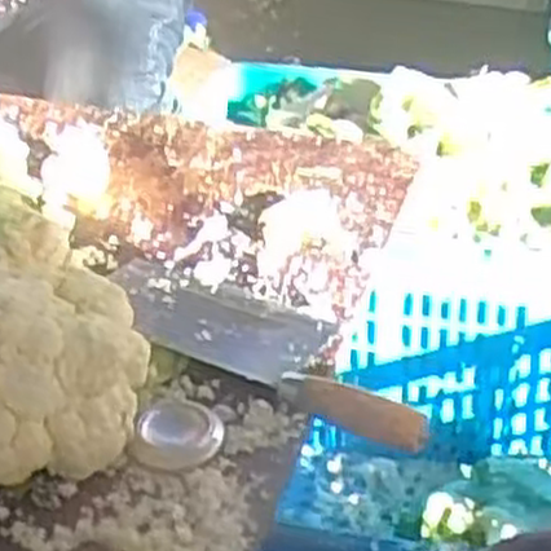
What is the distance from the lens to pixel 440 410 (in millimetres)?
1051

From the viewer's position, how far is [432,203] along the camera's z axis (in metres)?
1.021

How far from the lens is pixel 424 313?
99.4 centimetres

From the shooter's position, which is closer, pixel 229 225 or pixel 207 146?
pixel 229 225

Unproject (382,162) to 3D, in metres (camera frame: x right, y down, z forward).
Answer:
(0.097, -0.104, 0.954)

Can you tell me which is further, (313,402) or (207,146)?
(207,146)

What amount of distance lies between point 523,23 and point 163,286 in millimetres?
1411

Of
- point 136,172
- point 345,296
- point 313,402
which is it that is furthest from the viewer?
point 136,172

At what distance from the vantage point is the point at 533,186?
1043mm

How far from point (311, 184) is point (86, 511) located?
404 millimetres

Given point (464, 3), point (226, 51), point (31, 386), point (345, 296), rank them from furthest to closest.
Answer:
point (464, 3) → point (226, 51) → point (345, 296) → point (31, 386)

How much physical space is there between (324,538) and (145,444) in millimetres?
146

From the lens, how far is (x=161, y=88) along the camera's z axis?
44.24 inches

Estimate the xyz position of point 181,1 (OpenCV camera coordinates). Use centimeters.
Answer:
(-11.3, -33.0, 124.7)

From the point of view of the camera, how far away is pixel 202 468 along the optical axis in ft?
2.083

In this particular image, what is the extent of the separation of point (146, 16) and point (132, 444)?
63.4 centimetres

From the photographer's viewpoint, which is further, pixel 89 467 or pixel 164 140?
pixel 164 140

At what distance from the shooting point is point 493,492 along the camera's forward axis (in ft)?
3.190

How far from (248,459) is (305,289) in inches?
7.32

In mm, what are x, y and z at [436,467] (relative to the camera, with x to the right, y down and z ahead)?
(164, 196, 1066)

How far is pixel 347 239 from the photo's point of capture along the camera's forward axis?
854 mm

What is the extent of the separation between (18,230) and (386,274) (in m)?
0.404

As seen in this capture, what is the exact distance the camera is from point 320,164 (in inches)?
37.01
